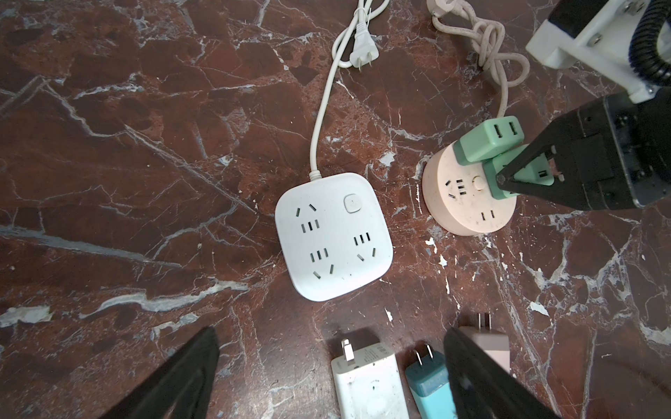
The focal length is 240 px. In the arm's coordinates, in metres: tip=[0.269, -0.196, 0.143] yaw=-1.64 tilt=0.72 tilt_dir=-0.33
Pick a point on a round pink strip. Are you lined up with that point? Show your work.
Round pink strip: pixel (469, 206)
Where the gripper would land if it went straight down: (300, 300)
Gap right in the image ≈ 0.171 m
Gap up in the image ≈ 0.086 m
Image right, in the arm's axes = (cos(yaw), sin(yaw)) = (cos(-1.64), sin(-1.64)) = (-0.069, -0.998)
Image up, in the arm's axes = (-sin(yaw), cos(yaw)) = (0.998, -0.069)
Move = gap right × image right + gap up × image up = 0.171 × (-0.069, -0.998) + 0.086 × (0.998, -0.069) = (0.074, -0.177) m
New position = tip + move = (0.269, -0.196) + (0.074, -0.177) = (0.343, -0.373) m
Distance to move = √(0.074² + (-0.177)²) = 0.192 m
Lined up (within 0.02 m)? 0.192 ≥ 0.02, so no
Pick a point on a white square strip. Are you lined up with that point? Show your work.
White square strip: pixel (334, 236)
Where the gripper would land if it went straight down: (300, 300)
Gap right in the image ≈ 0.026 m
Gap up in the image ≈ 0.054 m
Image right, in the arm's axes = (cos(yaw), sin(yaw)) = (cos(-1.64), sin(-1.64)) = (-0.069, -0.998)
Image up, in the arm's axes = (-sin(yaw), cos(yaw)) = (0.998, -0.069)
Move = gap right × image right + gap up × image up = 0.026 × (-0.069, -0.998) + 0.054 × (0.998, -0.069) = (0.052, -0.030) m
New position = tip + move = (0.269, -0.196) + (0.052, -0.030) = (0.321, -0.226) m
Distance to move = √(0.052² + (-0.030)²) = 0.060 m
Lined up (within 0.02 m)? 0.060 ≥ 0.02, so no
